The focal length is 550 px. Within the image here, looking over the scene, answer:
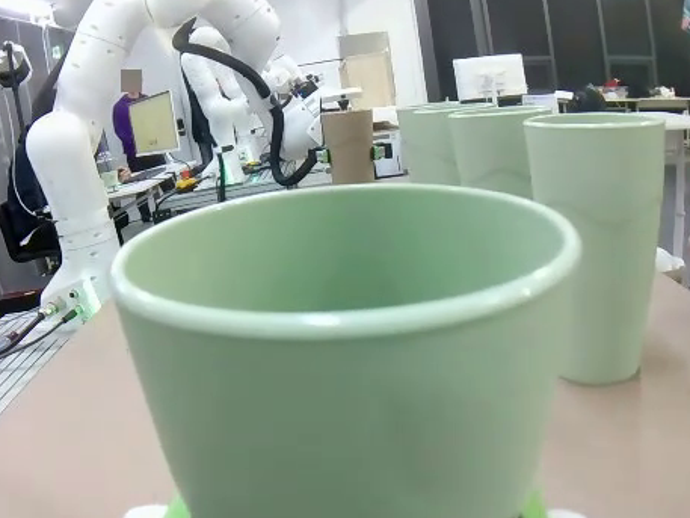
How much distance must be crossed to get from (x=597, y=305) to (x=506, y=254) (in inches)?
8.69

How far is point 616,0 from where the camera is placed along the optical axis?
5.25m

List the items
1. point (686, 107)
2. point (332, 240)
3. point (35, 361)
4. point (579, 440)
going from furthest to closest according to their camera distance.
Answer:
1. point (686, 107)
2. point (35, 361)
3. point (579, 440)
4. point (332, 240)

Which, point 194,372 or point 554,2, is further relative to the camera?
point 554,2

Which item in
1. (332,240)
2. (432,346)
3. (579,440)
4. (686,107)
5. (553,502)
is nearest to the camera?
(432,346)

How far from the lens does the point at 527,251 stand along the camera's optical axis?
0.10 m

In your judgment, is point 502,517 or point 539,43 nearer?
point 502,517

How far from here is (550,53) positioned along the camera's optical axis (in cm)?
547.7

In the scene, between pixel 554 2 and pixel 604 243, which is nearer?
pixel 604 243

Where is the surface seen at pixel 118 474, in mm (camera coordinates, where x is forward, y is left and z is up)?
(293, 139, -132)

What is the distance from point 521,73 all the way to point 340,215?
5406mm

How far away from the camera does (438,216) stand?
123mm

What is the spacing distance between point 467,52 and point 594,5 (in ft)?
5.47

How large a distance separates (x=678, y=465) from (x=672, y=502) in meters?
0.03

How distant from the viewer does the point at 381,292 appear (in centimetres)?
13.1

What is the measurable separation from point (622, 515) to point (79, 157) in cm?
91.6

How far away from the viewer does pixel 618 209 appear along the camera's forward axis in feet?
0.88

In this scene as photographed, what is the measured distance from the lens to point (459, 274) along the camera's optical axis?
0.12 m

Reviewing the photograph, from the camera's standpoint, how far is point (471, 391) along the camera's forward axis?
0.06 meters

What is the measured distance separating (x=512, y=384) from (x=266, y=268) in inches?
2.85

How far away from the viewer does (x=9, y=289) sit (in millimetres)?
4293

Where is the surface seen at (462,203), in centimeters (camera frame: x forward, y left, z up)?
(11.9, -2.6, 1.3)

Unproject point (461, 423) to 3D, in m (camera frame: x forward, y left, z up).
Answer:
(0.065, -0.015, -0.021)
